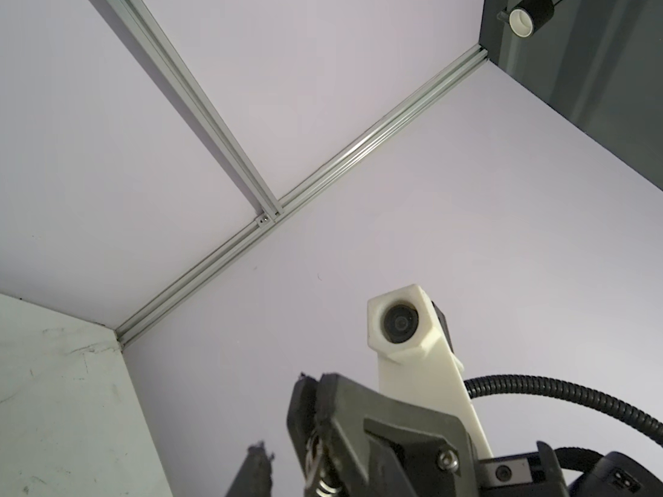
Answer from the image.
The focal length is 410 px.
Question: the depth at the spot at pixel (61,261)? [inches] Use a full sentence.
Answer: The distance from the camera to the spot at pixel (61,261) comes out to 24.9 inches.

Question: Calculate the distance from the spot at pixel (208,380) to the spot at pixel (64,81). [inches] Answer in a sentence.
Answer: The distance of the spot at pixel (208,380) from the spot at pixel (64,81) is about 20.7 inches.

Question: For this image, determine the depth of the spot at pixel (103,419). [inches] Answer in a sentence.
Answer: The distance from the camera to the spot at pixel (103,419) is 24.2 inches.

